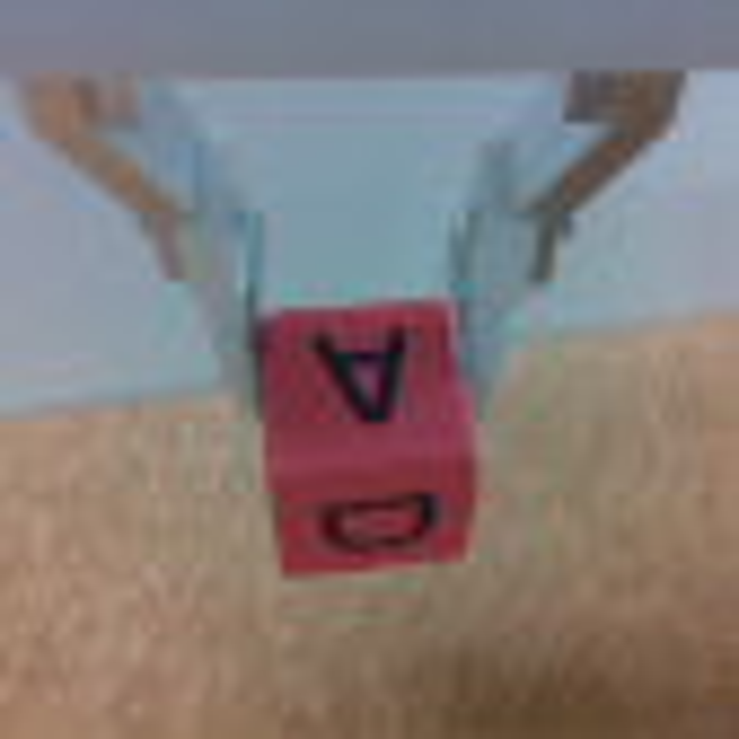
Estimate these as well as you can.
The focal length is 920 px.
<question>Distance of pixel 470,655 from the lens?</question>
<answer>approximately 26.1 cm</answer>
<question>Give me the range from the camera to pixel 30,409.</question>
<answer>approximately 33.8 cm</answer>
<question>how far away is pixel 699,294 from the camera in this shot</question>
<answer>approximately 38.5 cm</answer>
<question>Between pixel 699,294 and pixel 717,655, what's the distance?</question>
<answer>approximately 16.9 cm</answer>
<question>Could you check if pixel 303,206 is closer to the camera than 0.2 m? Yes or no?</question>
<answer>no</answer>
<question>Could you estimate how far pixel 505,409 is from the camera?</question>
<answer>approximately 34.8 cm</answer>
